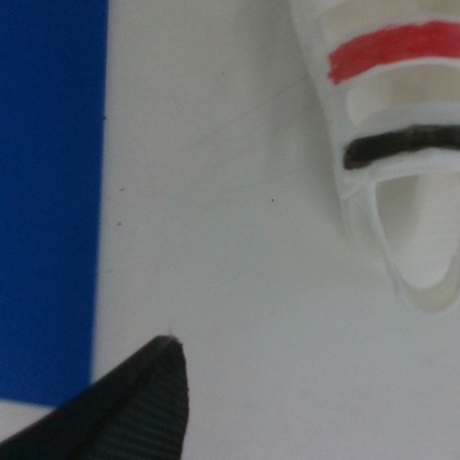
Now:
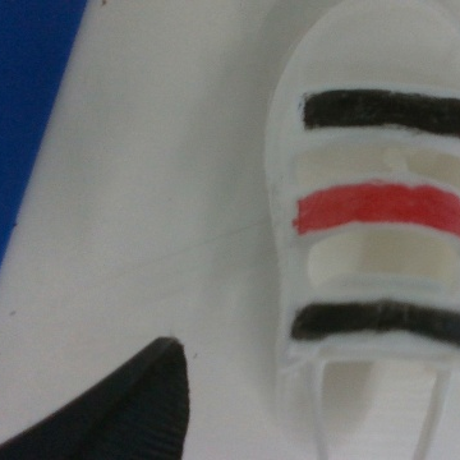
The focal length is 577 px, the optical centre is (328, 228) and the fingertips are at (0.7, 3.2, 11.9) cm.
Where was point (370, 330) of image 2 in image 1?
[405, 151]
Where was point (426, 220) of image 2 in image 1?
[438, 52]
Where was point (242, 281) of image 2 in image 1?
[297, 132]
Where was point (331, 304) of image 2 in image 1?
[371, 137]
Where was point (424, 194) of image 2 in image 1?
[433, 29]
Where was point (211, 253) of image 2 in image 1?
[267, 114]
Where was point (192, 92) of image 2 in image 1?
out of view
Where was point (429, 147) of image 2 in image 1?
out of view
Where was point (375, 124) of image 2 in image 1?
out of view
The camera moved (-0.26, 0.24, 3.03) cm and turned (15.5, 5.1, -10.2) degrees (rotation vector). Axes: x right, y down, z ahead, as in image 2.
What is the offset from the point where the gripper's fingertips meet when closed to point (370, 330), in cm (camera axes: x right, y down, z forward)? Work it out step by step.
In image 1: (405, 151)
Lens distortion: small
Corrected for the turn = (405, 151) rotated by (-15.5, -5.1, 10.2) degrees = (352, 318)
Disparity in x = 352 - 370 = -18 px
Pixels from centre = 352 - 328 = 24 px
Depth = (focal length * move right - pixels from centre * move ahead) / disparity = (577 * (-0.26) - 24 * 3.03) / (-18) = (-150.02 - 72.72) / (-18) = -222.74 / (-18) = 12.4 cm
Right of the camera = (x - centre x) * depth / focal length = (370 - 328) * 12.4 / 577 = 0.9 cm
Down from the camera = (y - centre y) * depth / focal length = (330 - 228) * 12.4 / 577 = 2.2 cm
Offset = (right, down, depth) - fingertips = (0.9, 2.2, 12.4) - (0.7, 3.2, 11.9) = (0.2, -1.0, 0.5) cm
Between the fingers? maybe
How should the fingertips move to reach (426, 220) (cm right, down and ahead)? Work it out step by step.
In image 1: (438, 52)
Lens distortion: small
Corrected for the turn = (438, 52) rotated by (-15.5, -5.1, 10.2) degrees = (397, 230)
Disparity in x = 397 - 426 = -29 px
Pixels from centre = 397 - 328 = 69 px
Depth = (focal length * move right - pixels from centre * move ahead) / disparity = (577 * (-0.26) - 69 * 3.03) / (-29) = (-150.02 - 209.07) / (-29) = -359.09 / (-29) = 12.4 cm
Right of the camera = (x - centre x) * depth / focal length = (426 - 328) * 12.4 / 577 = 2.1 cm
Down from the camera = (y - centre y) * depth / focal length = (220 - 228) * 12.4 / 577 = -0.2 cm
Offset = (right, down, depth) - fingertips = (2.1, -0.2, 12.4) - (0.7, 3.2, 11.9) = (1.4, -3.4, 0.5) cm
Between the fingers? no
